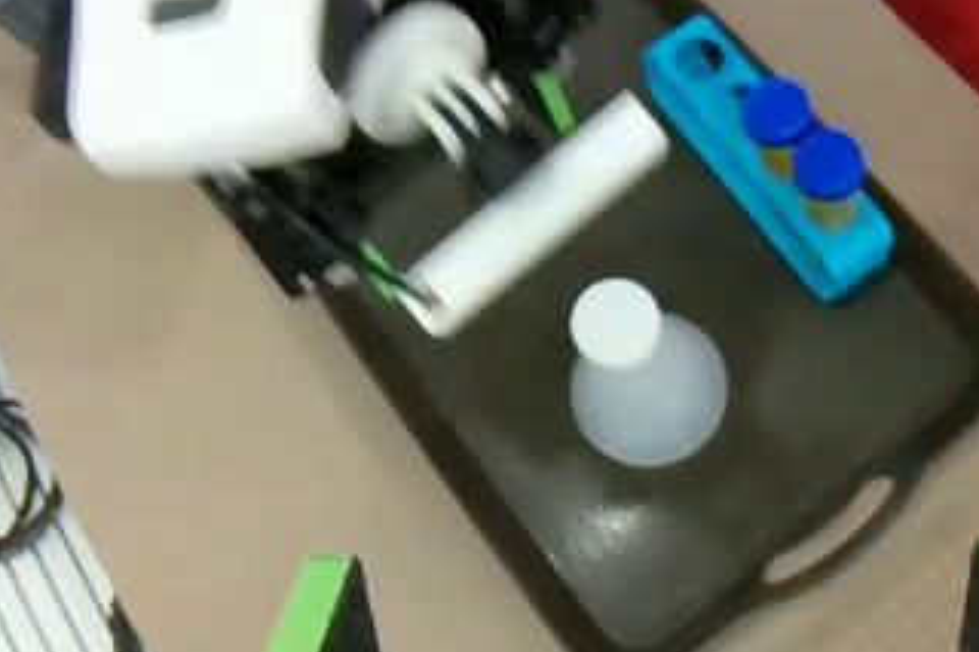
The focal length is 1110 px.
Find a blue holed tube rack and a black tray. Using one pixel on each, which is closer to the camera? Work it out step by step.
Blue holed tube rack: at (796, 176), depth ~ 51.8 cm
Black tray: at (640, 564), depth ~ 57.2 cm
Compare the depths: 51.8 < 57.2
Closer: blue holed tube rack
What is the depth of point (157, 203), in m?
0.69
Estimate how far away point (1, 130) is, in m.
0.73
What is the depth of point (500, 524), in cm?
57.1
